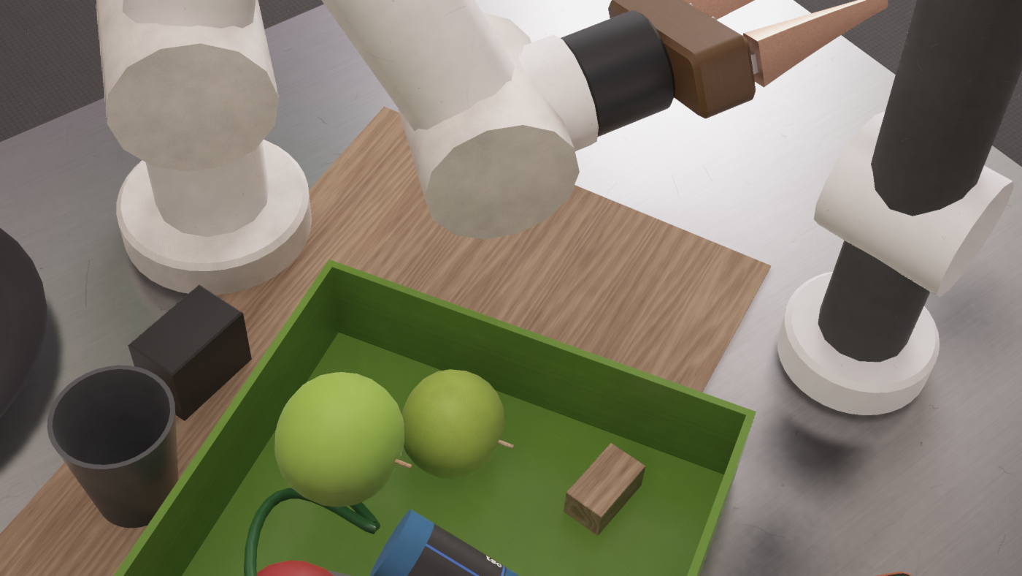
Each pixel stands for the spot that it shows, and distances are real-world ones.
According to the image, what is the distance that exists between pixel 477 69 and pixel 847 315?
0.296 m

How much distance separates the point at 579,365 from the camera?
0.855 meters

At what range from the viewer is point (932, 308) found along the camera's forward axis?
0.984 metres

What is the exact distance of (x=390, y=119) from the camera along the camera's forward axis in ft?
3.566

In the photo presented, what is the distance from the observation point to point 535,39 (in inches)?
45.74

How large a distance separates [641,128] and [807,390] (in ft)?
0.937

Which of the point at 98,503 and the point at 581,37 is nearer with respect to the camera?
the point at 98,503

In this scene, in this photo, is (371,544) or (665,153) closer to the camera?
(371,544)

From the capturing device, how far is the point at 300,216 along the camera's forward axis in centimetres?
97.0

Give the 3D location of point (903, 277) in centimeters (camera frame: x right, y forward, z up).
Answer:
(24.9, 83.6, 0.7)

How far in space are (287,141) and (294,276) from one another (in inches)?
5.72

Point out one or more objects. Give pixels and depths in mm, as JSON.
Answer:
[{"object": "cup", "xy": [115, 433], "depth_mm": 845}]

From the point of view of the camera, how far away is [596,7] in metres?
1.193

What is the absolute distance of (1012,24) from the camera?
2.154 ft

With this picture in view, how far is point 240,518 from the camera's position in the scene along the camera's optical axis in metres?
0.843

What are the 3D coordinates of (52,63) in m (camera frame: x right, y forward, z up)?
(-0.776, 2.234, 0.380)

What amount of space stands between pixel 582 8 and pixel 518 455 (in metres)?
0.482
